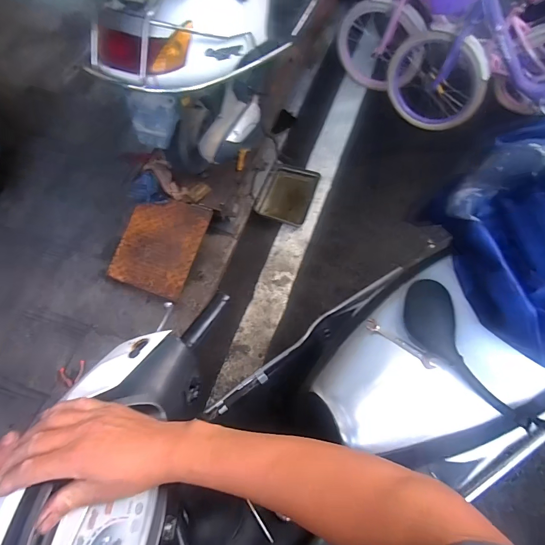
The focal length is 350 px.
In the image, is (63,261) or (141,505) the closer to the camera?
(141,505)

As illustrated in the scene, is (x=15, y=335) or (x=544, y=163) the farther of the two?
(x=15, y=335)

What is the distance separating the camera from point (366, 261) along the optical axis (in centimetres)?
160.3

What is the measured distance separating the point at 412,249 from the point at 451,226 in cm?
95.5

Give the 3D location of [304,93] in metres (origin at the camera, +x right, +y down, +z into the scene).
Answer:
(0.191, -1.059, 2.072)

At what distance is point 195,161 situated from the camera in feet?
4.935

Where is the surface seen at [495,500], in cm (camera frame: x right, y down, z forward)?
(74.8, 76.6, 117.6)

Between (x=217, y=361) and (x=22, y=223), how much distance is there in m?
1.097

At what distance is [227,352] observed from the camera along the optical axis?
1.453 m

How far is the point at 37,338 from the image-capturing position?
4.863ft

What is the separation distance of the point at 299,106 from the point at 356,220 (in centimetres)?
83.7

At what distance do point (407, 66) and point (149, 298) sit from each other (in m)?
1.703

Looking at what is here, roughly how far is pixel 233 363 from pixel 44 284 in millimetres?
970

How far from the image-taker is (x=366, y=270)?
1591mm

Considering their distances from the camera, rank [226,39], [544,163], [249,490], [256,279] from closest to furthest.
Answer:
1. [249,490]
2. [544,163]
3. [226,39]
4. [256,279]

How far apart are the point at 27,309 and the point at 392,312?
5.521 feet

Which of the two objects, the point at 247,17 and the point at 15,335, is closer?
the point at 247,17

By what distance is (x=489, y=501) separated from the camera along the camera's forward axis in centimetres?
118.5

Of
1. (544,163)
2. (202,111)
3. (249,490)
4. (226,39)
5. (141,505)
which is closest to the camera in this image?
(249,490)

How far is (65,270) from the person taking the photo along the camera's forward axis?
1.623 meters

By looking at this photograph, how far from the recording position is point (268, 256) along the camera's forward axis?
1.632 meters

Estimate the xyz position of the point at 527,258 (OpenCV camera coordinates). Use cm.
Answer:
(41.2, -2.3, 56.6)

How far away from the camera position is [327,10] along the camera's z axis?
7.681 feet
